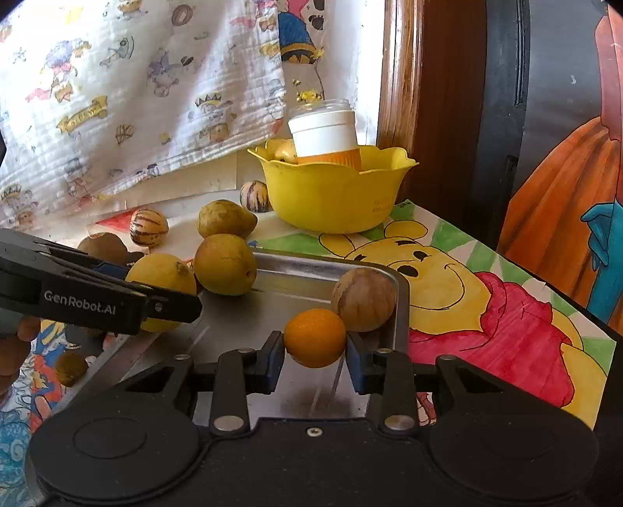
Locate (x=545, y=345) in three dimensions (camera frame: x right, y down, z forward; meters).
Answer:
(0.213, 0.071, 0.199)

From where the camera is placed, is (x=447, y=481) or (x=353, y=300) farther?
(x=353, y=300)

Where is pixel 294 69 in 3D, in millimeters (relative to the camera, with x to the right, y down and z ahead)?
(-30, -302, 367)

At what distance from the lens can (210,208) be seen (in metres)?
0.315

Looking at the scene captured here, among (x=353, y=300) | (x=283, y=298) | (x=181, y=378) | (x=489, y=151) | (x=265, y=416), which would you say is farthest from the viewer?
(x=489, y=151)

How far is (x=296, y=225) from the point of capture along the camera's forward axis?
1.176ft

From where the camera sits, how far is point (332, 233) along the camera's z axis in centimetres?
35.1

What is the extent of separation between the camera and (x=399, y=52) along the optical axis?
343 millimetres

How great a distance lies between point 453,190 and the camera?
523mm

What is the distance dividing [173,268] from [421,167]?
1.363 ft

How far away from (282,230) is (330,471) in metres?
0.350

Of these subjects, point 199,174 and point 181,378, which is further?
point 199,174

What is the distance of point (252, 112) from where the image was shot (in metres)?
0.371

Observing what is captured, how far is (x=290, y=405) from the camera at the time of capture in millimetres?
163

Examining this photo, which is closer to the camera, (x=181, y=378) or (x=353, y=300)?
(x=181, y=378)

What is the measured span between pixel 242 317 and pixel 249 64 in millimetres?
343

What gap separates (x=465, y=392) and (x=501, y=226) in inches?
23.01

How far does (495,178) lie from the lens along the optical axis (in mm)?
494

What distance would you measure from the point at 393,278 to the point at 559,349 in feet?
0.600

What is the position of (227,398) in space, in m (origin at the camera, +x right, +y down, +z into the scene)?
(-0.022, 0.032, 0.066)

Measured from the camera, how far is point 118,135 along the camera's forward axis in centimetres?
28.3

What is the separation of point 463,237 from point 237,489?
0.397 meters

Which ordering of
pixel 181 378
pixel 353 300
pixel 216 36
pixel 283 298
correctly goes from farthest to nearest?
pixel 216 36
pixel 283 298
pixel 353 300
pixel 181 378
